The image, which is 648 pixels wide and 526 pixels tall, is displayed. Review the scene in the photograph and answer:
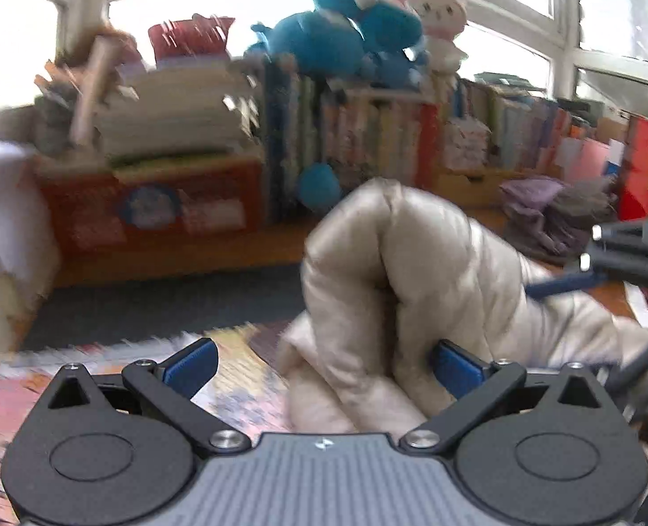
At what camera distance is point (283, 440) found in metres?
0.061

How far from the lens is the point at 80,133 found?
352 millimetres

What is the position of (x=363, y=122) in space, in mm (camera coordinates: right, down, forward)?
(74, -265, 589)

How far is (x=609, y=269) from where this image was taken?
16.1 centimetres

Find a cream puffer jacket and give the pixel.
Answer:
[396,280]

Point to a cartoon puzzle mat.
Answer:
(235, 374)

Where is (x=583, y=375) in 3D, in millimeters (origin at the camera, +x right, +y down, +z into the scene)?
(73, 31, 69)

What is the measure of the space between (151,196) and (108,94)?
0.585 ft

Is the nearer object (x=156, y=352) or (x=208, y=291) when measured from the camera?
(x=156, y=352)

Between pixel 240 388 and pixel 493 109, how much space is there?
2.648 ft

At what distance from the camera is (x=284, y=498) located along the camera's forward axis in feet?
0.147

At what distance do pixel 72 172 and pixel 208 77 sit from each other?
0.244 m

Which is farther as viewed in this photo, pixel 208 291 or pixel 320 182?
pixel 320 182

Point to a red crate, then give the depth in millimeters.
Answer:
(156,206), 476 millimeters

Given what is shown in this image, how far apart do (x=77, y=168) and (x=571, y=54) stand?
1.419 meters

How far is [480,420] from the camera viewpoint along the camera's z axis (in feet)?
0.213

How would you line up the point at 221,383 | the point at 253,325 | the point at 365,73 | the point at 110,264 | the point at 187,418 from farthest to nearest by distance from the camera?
the point at 365,73 → the point at 110,264 → the point at 253,325 → the point at 221,383 → the point at 187,418

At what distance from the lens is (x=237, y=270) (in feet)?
1.435

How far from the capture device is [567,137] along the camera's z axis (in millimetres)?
734

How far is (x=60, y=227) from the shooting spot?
1.381 ft
